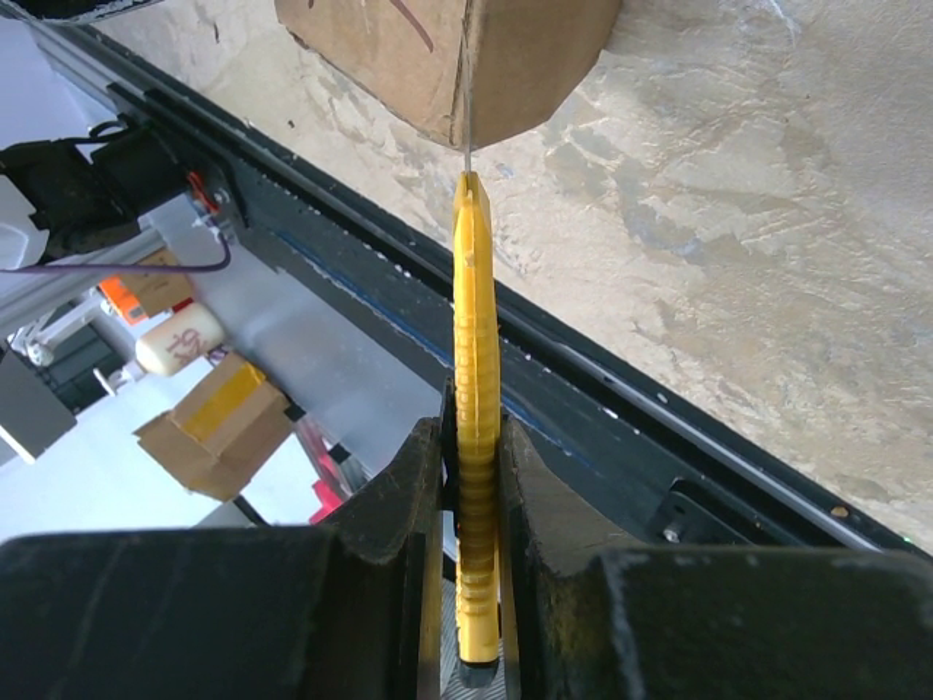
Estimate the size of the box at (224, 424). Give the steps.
Real size ≈ 18.4 cm
Opposite edges: (173, 476), (267, 382)
Size in pixels = √((267 − 173)² + (476 − 382)²) = 133 px
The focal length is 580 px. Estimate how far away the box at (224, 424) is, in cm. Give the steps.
Depth = focal length × real size ÷ size in pixels = 580 × 18.4 ÷ 133 = 80.2 cm
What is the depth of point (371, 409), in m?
0.61
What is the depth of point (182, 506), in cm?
234.3
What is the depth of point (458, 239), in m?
0.11
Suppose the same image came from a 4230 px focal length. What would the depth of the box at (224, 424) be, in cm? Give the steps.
Depth = focal length × real size ÷ size in pixels = 4230 × 18.4 ÷ 133 = 585.2 cm
